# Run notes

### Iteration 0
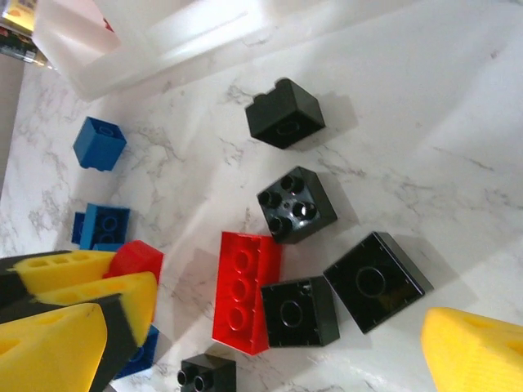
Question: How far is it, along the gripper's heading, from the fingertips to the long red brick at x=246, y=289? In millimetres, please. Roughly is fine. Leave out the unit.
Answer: 71


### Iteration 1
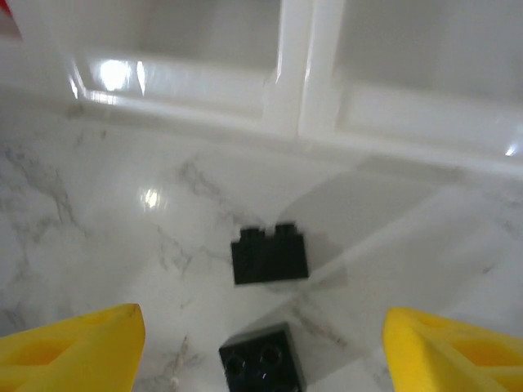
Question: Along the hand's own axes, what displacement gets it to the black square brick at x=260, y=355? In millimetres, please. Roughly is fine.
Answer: left 1 / down 47 / forward 28

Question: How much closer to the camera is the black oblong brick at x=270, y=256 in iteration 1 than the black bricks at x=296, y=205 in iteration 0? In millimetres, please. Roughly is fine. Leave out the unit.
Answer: 30


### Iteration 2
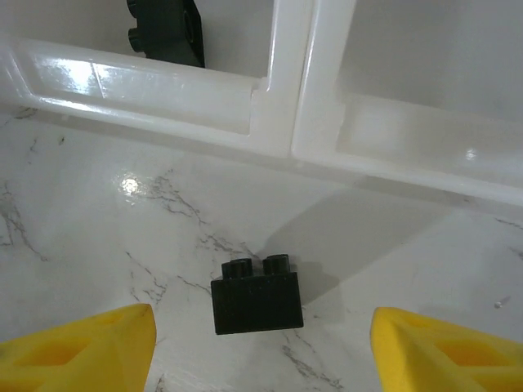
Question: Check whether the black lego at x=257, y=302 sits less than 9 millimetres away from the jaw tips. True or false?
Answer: False.


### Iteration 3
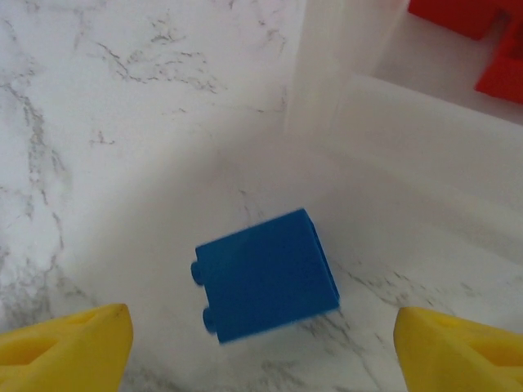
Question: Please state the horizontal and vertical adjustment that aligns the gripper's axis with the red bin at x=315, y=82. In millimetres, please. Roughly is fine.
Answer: right 22 / up 59

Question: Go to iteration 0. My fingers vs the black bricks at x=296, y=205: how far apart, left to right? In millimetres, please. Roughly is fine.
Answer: right 16

